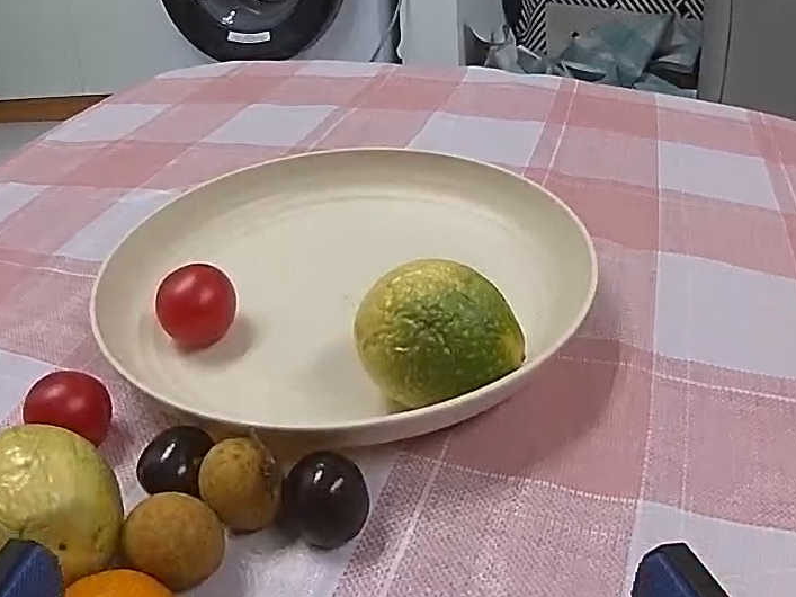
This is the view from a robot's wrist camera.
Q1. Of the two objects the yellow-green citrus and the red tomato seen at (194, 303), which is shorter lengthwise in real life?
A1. red tomato

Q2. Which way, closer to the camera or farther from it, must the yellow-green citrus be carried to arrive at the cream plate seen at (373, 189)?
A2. farther

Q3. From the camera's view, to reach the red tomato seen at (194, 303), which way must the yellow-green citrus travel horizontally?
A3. left

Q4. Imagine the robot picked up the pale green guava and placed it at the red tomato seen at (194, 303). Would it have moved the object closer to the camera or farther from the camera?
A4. farther

